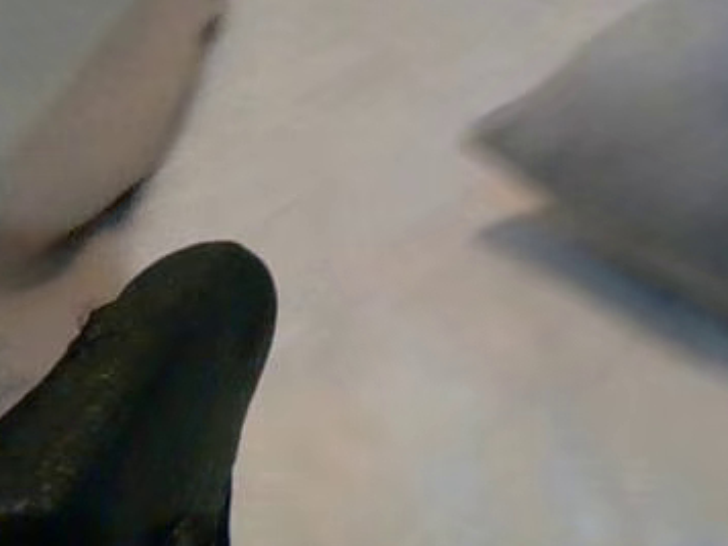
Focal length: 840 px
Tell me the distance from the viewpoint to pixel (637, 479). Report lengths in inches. Pixel (637, 479) sits about 13.7 inches away.
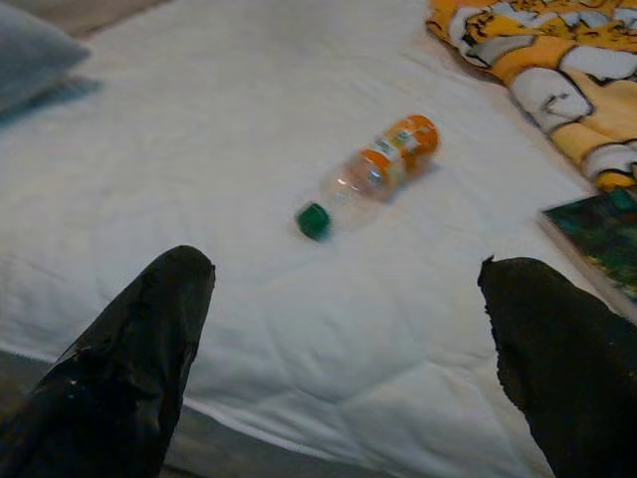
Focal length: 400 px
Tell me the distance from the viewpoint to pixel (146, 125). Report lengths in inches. Pixel (146, 125) sits about 21.9 inches away.
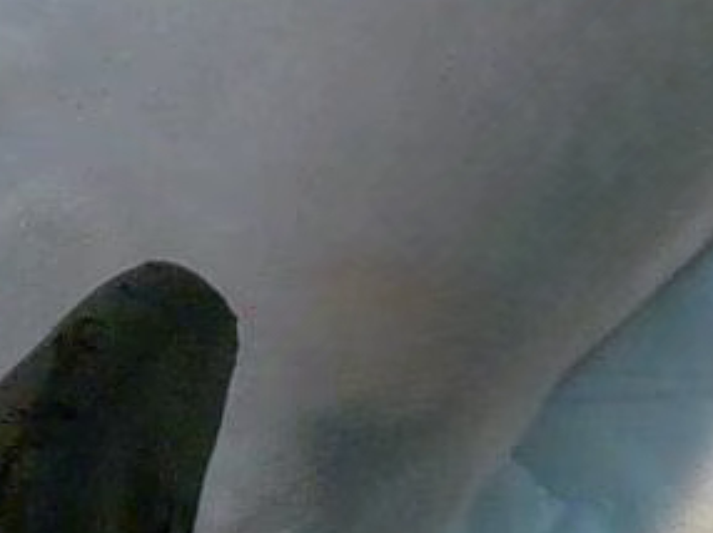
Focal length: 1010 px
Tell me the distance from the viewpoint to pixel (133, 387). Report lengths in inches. Pixel (133, 387) sits about 3.3 inches away.
